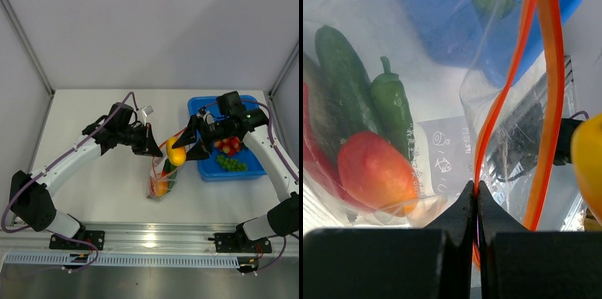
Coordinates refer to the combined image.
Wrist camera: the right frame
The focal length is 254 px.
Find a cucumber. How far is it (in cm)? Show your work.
Position in the image: (344, 77)
Opposite edges: (329, 88), (368, 76)
Span in pixels = √((368 - 329)² + (88 - 76)²) = 41 px
Physical span ≈ 4.4 cm
Depth = focal length · physical span / span in pixels = 254 · 4.4 / 41 = 27.3 cm
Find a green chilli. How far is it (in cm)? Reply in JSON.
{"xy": [392, 105], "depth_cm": 31.2}
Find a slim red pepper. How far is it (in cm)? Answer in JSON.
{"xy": [303, 141], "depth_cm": 25.7}
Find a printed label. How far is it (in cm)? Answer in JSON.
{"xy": [441, 157], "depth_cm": 38.9}
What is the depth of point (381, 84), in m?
0.30
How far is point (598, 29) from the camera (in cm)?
61.0
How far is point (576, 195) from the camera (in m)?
0.94
